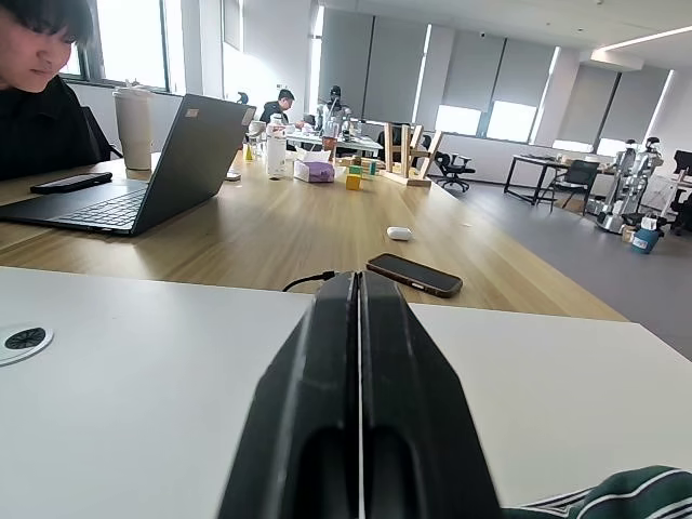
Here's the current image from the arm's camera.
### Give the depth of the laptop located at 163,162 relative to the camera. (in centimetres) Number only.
49.9

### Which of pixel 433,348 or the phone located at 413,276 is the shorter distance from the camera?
pixel 433,348

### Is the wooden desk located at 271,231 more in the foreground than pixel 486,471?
No

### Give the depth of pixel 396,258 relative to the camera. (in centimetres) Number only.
59.3

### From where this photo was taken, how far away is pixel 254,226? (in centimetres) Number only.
67.4

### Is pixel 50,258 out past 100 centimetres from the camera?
No

